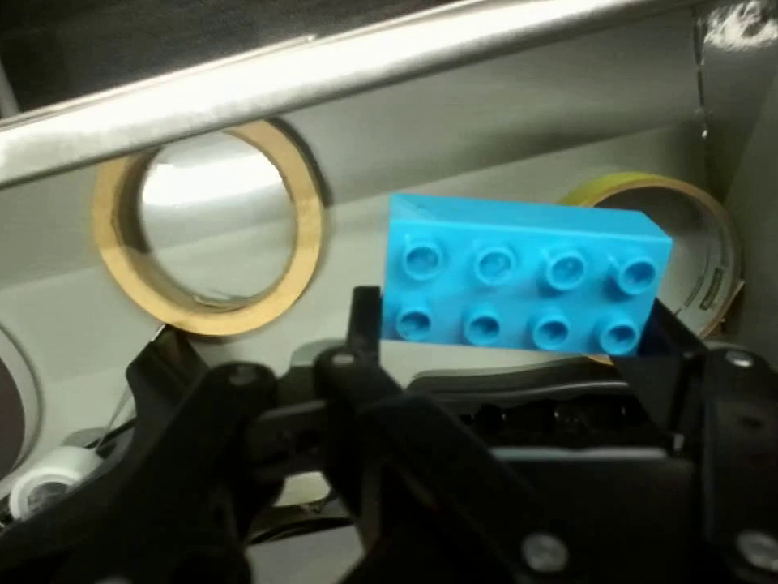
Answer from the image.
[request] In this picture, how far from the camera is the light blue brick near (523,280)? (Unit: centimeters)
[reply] 14.6 cm
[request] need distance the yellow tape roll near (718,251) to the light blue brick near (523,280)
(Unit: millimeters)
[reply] 155 mm
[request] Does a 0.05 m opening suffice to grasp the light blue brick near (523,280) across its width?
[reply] yes
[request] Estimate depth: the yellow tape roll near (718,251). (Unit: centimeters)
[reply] 25.6 cm
